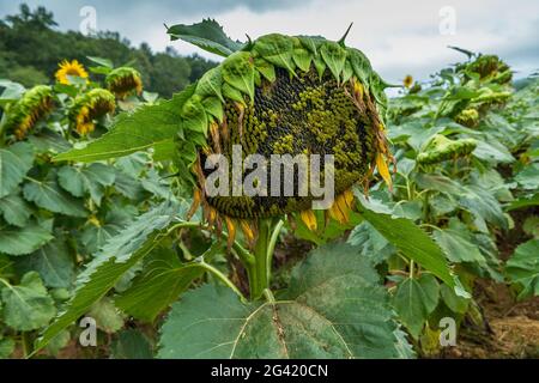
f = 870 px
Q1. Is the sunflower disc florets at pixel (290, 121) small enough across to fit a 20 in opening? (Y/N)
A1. Y.

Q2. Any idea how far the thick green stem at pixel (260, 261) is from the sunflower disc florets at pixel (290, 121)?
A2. 8.7 in.

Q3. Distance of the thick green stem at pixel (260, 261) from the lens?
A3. 44.7 in.

